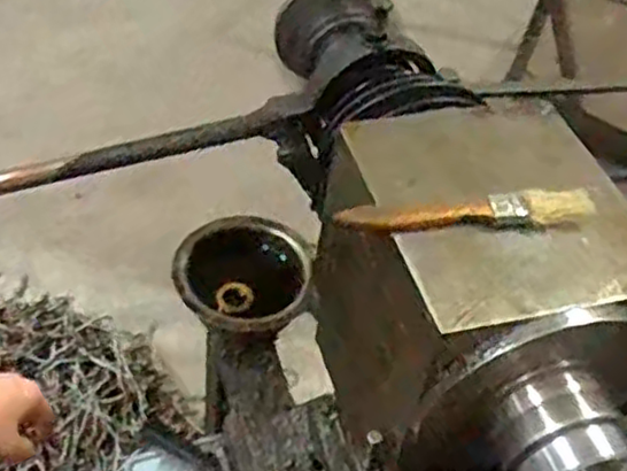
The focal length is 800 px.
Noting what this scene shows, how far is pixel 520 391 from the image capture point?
45.0 centimetres

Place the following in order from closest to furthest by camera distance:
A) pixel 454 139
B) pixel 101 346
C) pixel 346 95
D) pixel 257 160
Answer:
pixel 454 139 → pixel 346 95 → pixel 101 346 → pixel 257 160

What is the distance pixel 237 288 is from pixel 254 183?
94.1 centimetres

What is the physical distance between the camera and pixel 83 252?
1.694 m

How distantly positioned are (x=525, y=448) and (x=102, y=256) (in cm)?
136.9

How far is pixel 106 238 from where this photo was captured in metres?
1.692

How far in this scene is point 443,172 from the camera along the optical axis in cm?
51.2

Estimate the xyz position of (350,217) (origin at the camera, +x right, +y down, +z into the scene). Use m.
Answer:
(0.021, -0.010, 0.449)

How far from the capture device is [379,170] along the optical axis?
0.495 m

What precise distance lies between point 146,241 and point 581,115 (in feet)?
3.786

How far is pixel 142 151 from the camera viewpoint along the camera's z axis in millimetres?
609

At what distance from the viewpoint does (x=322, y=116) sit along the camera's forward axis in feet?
2.070

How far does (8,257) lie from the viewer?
5.452 ft

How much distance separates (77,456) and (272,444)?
720 mm

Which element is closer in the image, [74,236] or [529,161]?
[529,161]

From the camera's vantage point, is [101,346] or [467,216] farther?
[101,346]

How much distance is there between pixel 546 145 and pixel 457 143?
0.062m

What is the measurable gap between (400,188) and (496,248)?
0.071m

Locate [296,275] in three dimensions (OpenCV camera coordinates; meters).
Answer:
(-0.016, 0.038, 0.774)

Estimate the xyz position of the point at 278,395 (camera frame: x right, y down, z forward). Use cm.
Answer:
(-3.3, 14.9, 73.8)

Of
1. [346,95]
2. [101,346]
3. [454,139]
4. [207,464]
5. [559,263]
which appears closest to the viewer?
[559,263]

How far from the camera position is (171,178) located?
1675mm

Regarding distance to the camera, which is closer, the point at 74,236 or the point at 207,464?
the point at 207,464
